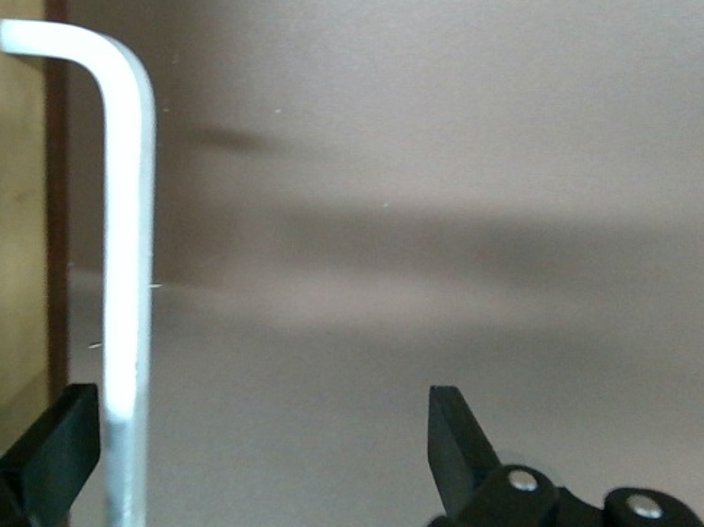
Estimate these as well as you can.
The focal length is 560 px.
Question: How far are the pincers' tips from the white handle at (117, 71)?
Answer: 101 millimetres

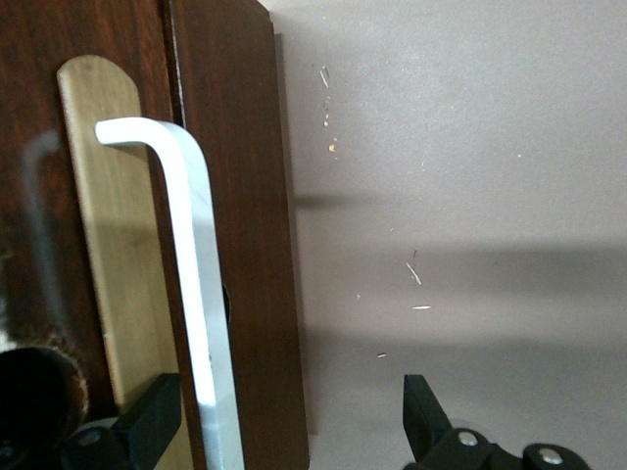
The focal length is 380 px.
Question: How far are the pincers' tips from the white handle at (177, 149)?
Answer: 108 millimetres

